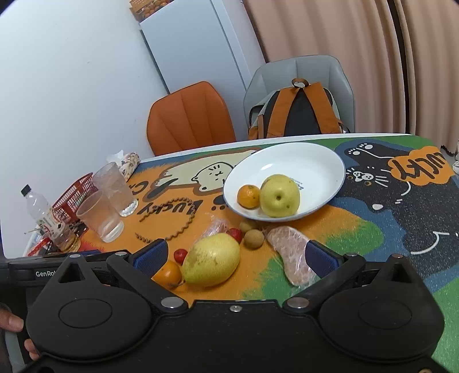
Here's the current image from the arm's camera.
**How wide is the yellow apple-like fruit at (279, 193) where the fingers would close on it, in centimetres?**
5 cm wide.

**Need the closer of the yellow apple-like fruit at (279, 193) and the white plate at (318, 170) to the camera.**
The yellow apple-like fruit.

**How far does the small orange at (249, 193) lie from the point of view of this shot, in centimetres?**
I'd say 34 cm.

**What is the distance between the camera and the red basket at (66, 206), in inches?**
That's 21 in.

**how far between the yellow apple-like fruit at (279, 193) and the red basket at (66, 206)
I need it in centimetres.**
~66 cm

